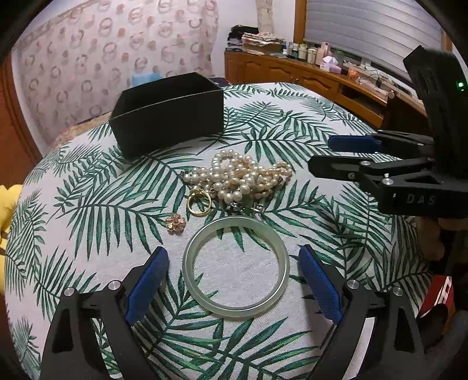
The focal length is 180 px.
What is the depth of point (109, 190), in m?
0.15
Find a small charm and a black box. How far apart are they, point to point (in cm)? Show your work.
Small charm: pixel (174, 222), depth: about 13.2 cm
Black box: pixel (164, 112), depth: about 16.2 cm
Gap across the image: about 11.1 cm
Depth gap = 16.2 - 13.2 = 3.0 cm
Total distance = sqrt(gap across the image^2 + depth gap^2) = sqrt(11.1^2 + 3.0^2) = 11.5 cm
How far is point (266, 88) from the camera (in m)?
0.34
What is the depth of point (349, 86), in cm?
80.3
